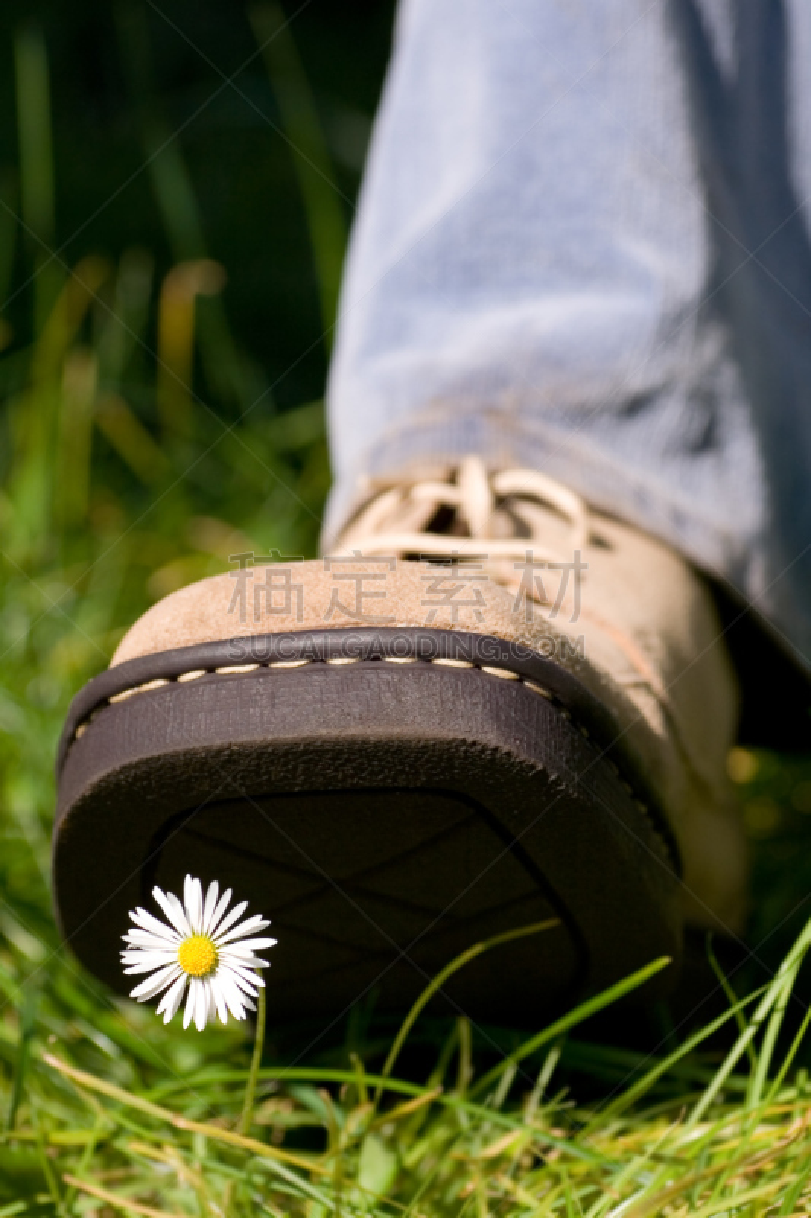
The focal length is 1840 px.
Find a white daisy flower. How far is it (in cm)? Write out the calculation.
Pixel: (197, 955)
Edges: (134, 911), (254, 996)
Size in pixels = √((254 − 134)² + (996 − 911)²) = 147 px
Actual size ≈ 2.2 cm
Distance = focal length × actual size ÷ size in pixels = 1840 × 2.2 ÷ 147 = 27.5 cm
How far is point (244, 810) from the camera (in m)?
0.305
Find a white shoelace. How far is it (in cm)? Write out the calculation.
Pixel: (472, 512)
Edges: (350, 524), (588, 512)
Size in pixels = √((588 − 350)² + (524 − 512)²) = 238 px
Actual size ≈ 5.0 cm
Distance = focal length × actual size ÷ size in pixels = 1840 × 5.0 ÷ 238 = 38.7 cm
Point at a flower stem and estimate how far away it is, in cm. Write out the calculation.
Pixel: (254, 1066)
Edges: (244, 1136), (263, 987)
Size in pixels = √((263 − 244)² + (1136 − 987)²) = 150 px
Actual size ≈ 2.5 cm
Distance = focal length × actual size ÷ size in pixels = 1840 × 2.5 ÷ 150 = 30.7 cm
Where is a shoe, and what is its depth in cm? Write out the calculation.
Pixel: (419, 755)
Edges: (60, 798), (735, 719)
Size in pixels = √((735 − 60)² + (798 − 719)²) = 680 px
Actual size ≈ 11.7 cm
Distance = focal length × actual size ÷ size in pixels = 1840 × 11.7 ÷ 680 = 31.7 cm
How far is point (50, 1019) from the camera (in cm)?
38.9
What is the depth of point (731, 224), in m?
0.400
